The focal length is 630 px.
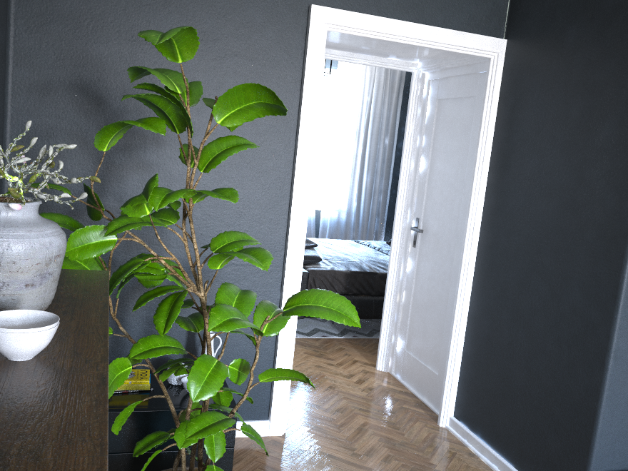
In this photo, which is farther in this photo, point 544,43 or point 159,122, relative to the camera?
point 544,43

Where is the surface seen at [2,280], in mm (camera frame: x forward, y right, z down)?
(1226, -603, 87)

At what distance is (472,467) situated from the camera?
3.33 meters

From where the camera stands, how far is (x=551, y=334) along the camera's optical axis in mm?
3018

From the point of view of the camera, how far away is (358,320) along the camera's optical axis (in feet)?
6.84

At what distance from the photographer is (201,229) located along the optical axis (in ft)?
10.5

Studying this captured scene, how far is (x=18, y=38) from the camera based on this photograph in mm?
2814

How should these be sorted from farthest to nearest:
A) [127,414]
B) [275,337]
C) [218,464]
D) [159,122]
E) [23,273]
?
[275,337] → [218,464] → [127,414] → [159,122] → [23,273]

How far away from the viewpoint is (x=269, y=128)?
10.6ft

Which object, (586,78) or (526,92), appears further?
(526,92)

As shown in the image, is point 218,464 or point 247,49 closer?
point 218,464

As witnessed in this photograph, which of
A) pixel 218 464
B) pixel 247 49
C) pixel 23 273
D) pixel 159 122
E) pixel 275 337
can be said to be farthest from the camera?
pixel 275 337

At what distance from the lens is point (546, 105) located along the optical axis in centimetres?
315

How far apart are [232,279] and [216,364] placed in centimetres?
124

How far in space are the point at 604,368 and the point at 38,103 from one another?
2755 millimetres

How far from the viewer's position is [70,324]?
1.28 metres

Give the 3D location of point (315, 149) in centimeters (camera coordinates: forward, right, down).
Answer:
(804, 2, -109)

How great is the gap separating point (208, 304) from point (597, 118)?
2057 mm

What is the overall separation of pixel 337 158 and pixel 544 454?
5.54 m

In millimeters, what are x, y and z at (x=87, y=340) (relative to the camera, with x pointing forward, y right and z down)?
(1196, -429, 198)

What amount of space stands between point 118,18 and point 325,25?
3.28 feet

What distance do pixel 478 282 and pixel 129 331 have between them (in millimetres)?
1935

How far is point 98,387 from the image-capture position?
98 centimetres
